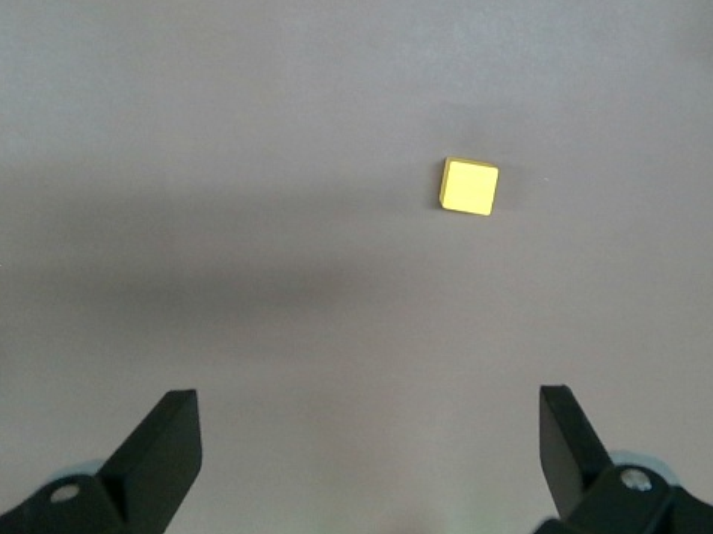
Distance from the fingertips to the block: 0.439 m.
